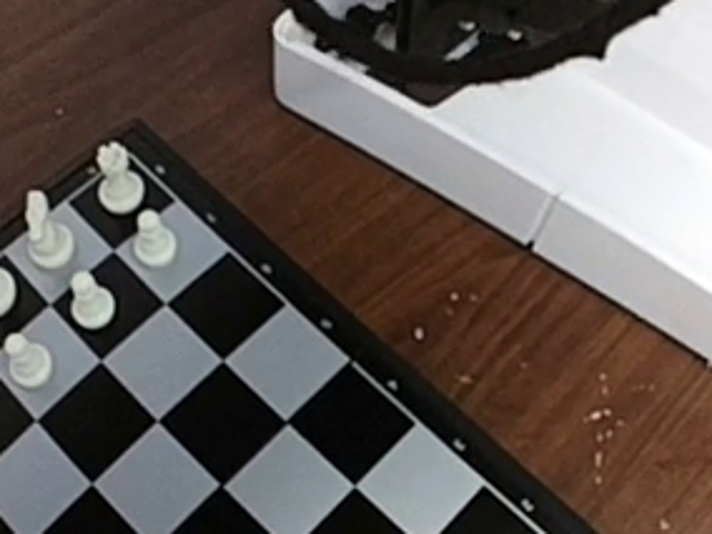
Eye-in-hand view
Input: what's the gap in depth from point column 159, row 289 to point column 151, row 21
Tell me briefly.
Output: About 3.4 inches further away.
Input: what's the gap in depth from point column 249, row 424 to point column 149, row 146
Tell me briefly.
Output: About 2.1 inches further away.
Input: distance from camera to point column 279, row 357? Tell me briefly.
Output: 11.8 inches from the camera.
Input: I want to know how far point column 317, row 422 is from the camera. Tell me briefly.
Output: Close to 11.3 inches.
Input: the depth at point column 678, row 482? Tell me briefly.
Output: Roughly 11.9 inches from the viewpoint.
Input: how far apart point column 149, row 146 and point column 151, row 21
Tell me briefly.
Output: Estimated: 3.6 inches.
Input: Distance of point column 159, row 289 relative to point column 678, row 482? Tell me briefly.
Output: About 8.3 inches, straight-line.
